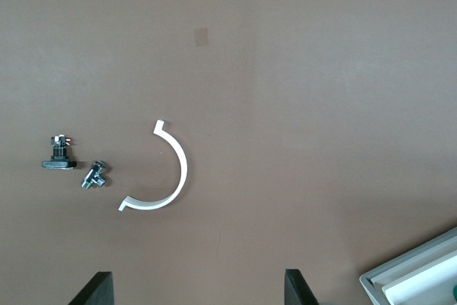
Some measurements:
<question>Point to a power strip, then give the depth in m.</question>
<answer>I can't tell, because I don't see any power strip.</answer>
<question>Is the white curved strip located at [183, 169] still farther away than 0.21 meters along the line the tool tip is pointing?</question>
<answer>Yes.</answer>
